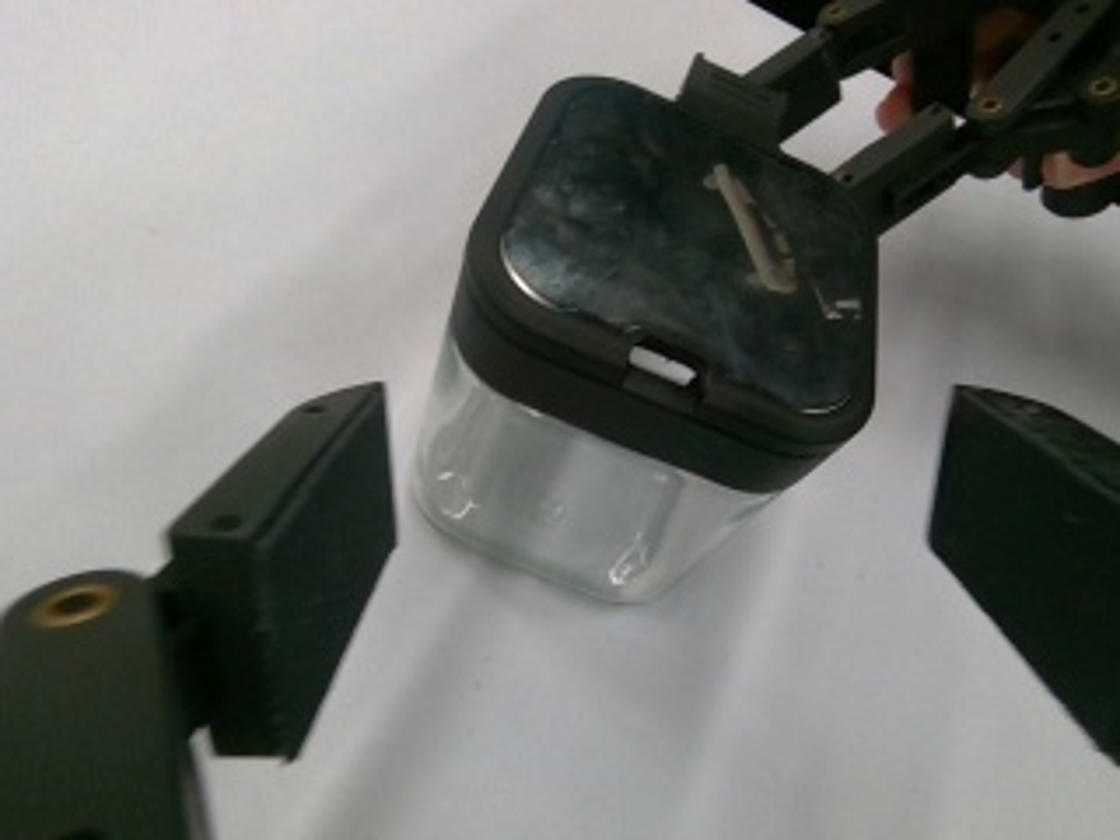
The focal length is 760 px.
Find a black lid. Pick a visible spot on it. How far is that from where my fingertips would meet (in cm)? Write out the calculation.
Where the fingertips would meet: at (655, 433), depth: about 11.2 cm
Black lid: at (666, 299), depth: about 12.4 cm
Ahead = object depth - fingertip depth = 12.4 - 11.2 = 1.2 cm
Right of the fingertips: about 0.3 cm
Down from the fingertips: about -2.2 cm
Distance = sqrt(ahead^2 + right^2 + down^2) = sqrt(1.2^2 + 0.3^2 + (-2.2)^2) = 2.5 cm
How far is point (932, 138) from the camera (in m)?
0.186
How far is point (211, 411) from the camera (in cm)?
18.3
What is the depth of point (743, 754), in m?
0.177
